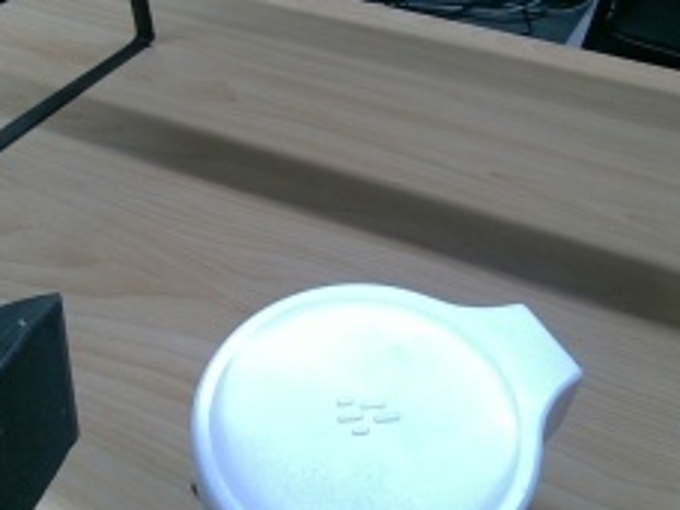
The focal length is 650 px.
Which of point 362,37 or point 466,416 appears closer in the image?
point 466,416

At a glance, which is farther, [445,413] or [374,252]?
[374,252]

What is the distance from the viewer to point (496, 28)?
1.720 metres

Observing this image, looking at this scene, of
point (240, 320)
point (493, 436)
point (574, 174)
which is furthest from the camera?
point (574, 174)

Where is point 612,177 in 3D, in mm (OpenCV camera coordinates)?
(151, -43, 367)

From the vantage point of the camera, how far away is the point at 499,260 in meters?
0.315

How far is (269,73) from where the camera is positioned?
1.441 feet

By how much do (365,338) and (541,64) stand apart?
394mm

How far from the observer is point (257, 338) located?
12.1 cm

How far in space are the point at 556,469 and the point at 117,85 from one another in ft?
1.143

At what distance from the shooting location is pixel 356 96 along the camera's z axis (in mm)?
419

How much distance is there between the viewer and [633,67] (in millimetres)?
461

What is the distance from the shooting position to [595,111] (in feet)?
1.366

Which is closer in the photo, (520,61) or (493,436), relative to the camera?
(493,436)

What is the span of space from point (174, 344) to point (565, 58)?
35.0 centimetres

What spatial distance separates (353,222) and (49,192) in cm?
16.3

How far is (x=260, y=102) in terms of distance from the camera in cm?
41.0

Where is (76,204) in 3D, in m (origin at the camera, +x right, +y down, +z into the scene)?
(-0.138, -0.026, 0.335)

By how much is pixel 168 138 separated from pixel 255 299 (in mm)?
140

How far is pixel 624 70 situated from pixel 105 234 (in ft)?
1.183

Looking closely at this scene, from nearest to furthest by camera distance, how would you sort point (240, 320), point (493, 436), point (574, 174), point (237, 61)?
point (493, 436) → point (240, 320) → point (574, 174) → point (237, 61)

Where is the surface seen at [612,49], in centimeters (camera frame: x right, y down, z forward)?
(38.6, -29.2, 93.8)

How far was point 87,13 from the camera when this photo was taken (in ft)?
1.626
